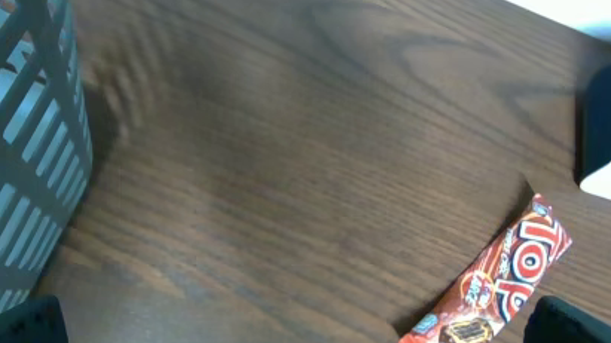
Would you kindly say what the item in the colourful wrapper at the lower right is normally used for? Eating as a sweet snack
What is the distance between the camera and the candy bar at [488, 300]? Tell me briefly. The candy bar at [488, 300] sits 35.3 cm from the camera.
From this vantage point, how far off is the surface at [445, 153]? Tell me briefly. The surface at [445, 153] sits 40.3 cm from the camera.
whats closer to the camera the surface at [470, 174] or the surface at [243, 337]
Use a full sentence. In the comparison between the surface at [470, 174] and the surface at [243, 337], the closer to the camera is the surface at [243, 337].
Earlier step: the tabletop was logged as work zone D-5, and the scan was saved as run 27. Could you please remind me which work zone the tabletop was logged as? The tabletop was logged as work zone D-5.
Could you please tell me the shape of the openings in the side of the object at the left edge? The openings are long, narrow slots.
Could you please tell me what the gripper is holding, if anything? Nothing
